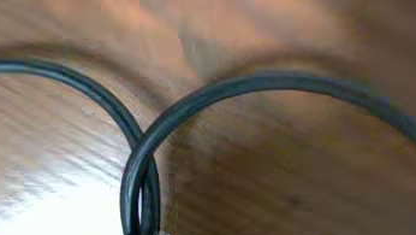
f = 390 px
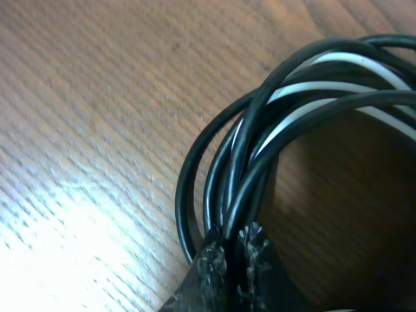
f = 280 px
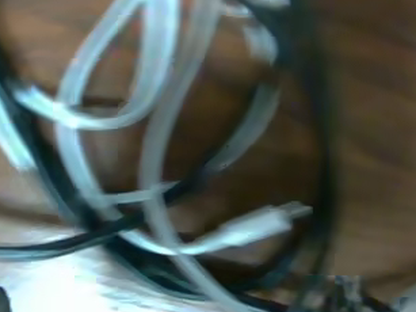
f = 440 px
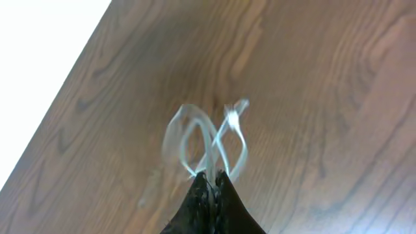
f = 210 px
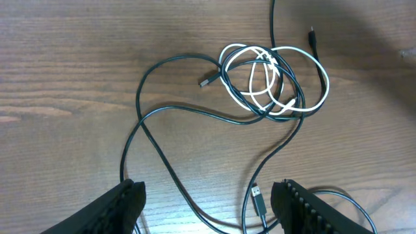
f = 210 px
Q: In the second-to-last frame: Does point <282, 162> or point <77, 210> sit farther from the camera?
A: Point <77, 210>
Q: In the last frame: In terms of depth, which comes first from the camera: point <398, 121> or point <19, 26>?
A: Point <19, 26>
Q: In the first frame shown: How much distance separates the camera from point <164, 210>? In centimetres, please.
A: ~11.2 centimetres
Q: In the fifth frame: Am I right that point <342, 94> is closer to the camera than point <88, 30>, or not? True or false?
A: False
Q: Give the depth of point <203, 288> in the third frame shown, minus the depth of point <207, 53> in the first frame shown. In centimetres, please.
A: 2.1 centimetres
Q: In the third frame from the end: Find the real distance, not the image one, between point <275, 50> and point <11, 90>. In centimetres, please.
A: ~8.2 centimetres
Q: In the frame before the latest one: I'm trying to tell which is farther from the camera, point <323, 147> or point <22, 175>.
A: Point <22, 175>
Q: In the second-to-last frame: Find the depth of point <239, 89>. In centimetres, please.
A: ~34.9 centimetres
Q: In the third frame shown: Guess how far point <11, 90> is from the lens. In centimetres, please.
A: ~13.2 centimetres
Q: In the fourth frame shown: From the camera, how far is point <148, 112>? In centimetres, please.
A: ~38.9 centimetres
